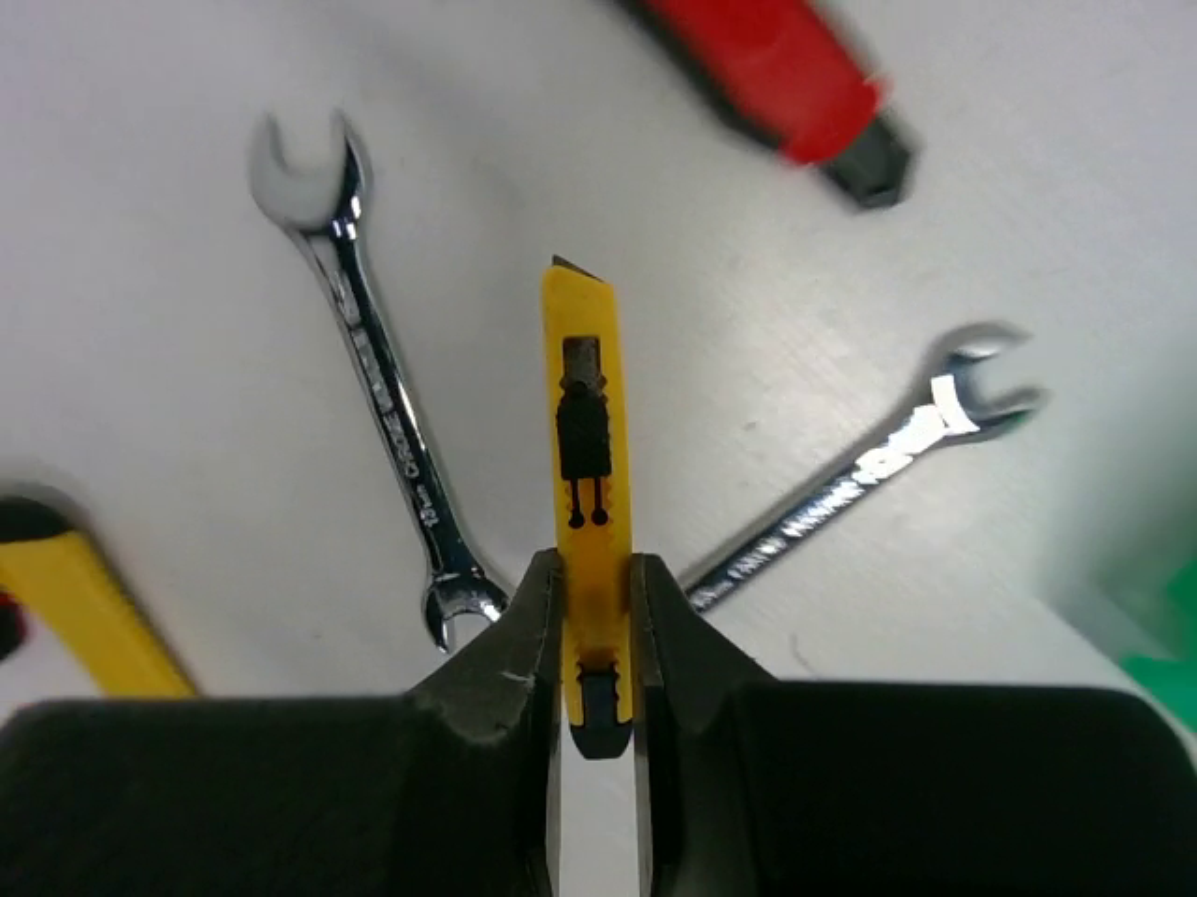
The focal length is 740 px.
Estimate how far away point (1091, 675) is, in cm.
21.4
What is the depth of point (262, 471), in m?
0.21
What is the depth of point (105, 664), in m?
0.22
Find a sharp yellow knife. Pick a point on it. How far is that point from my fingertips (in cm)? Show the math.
Where the fingertips would meet: pixel (597, 569), depth ~ 14.9 cm
Sharp yellow knife: pixel (51, 569), depth ~ 21.2 cm
Forward = object depth - fingertip depth = 21.2 - 14.9 = 6.3 cm
Right of the fingertips ~ -16.0 cm
Down from the fingertips ~ 1.0 cm
Total distance = sqrt(forward**2 + right**2 + down**2) = sqrt(6.3**2 + (-16.0)**2 + 1.0**2) = 17.2 cm
